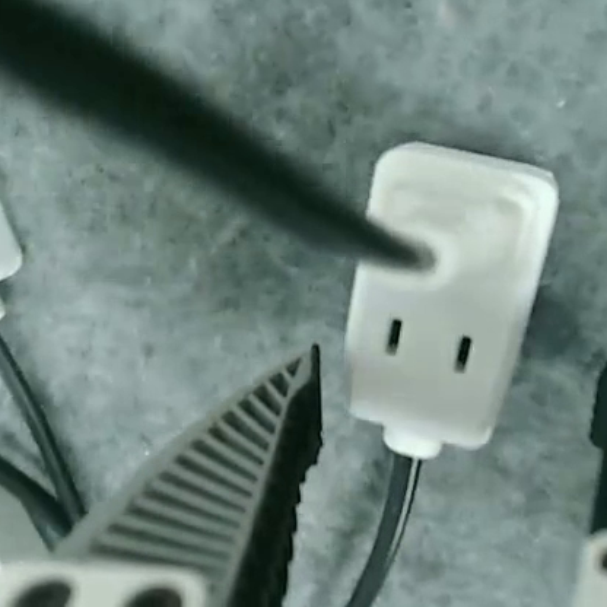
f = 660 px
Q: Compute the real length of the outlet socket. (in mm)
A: 54
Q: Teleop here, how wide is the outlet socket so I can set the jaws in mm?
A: 29
